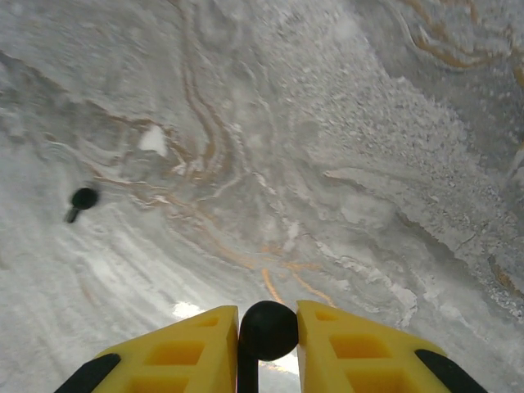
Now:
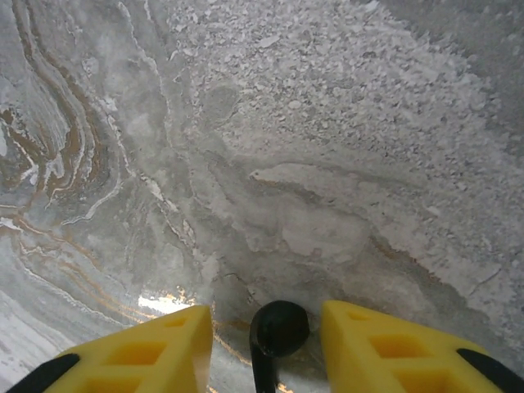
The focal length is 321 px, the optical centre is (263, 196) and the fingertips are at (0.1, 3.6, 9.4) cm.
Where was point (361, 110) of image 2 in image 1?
[393, 138]
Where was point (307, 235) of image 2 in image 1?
[356, 211]
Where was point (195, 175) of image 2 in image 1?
[288, 172]
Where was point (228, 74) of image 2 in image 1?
[313, 114]
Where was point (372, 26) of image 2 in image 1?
[401, 90]
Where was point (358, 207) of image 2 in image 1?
[388, 195]
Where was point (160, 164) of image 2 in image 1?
[266, 165]
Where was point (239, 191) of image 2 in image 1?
[315, 183]
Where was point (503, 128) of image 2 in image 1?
[477, 152]
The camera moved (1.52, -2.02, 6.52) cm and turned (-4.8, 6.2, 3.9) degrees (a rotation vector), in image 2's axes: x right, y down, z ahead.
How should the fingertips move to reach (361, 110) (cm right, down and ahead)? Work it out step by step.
Same point in image 1: (393, 138)
Lens distortion: small
Corrected for the turn = (393, 138) rotated by (4.8, -6.2, -3.9) degrees = (351, 105)
Parallax in x = 351 - 361 = -10 px
Pixels from centre = 351 - 263 = 88 px
Depth = (focal length * move right - pixels from centre * move ahead) / parallax = (321 * 1.52 - 88 * 6.52) / (-10) = (487.92 - 573.76) / (-10) = -85.84 / (-10) = 8.6 cm
Right of the camera = (x - centre x) * depth / focal length = (361 - 263) * 8.6 / 321 = 2.6 cm
Down from the camera = (y - centre y) * depth / focal length = (110 - 196) * 8.6 / 321 = -2.3 cm
Offset = (right, down, depth) - fingertips = (2.6, -2.3, 8.6) - (0.1, 3.6, 9.4) = (2.5, -5.9, -0.8) cm
Between the fingers? no
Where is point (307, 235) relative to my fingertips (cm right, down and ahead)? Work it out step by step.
Same point in image 1: (356, 211)
Lens distortion: small
Corrected for the turn = (356, 211) rotated by (4.8, -6.2, -3.9) degrees = (319, 179)
Parallax in y = 179 - 235 = -56 px
Pixels from centre = 179 - 196 = -17 px
Depth = (focal length * move down - pixels from centre * move ahead) / parallax = (321 * (-2.02) - (-17) * 6.52) / (-56) = (-648.42 - (-110.84)) / (-56) = -537.58 / (-56) = 9.6 cm
Right of the camera = (x - centre x) * depth / focal length = (307 - 263) * 9.6 / 321 = 1.3 cm
Down from the camera = (y - centre y) * depth / focal length = (235 - 196) * 9.6 / 321 = 1.2 cm
Offset = (right, down, depth) - fingertips = (1.3, 1.2, 9.6) - (0.1, 3.6, 9.4) = (1.2, -2.4, 0.2) cm
Between the fingers? no
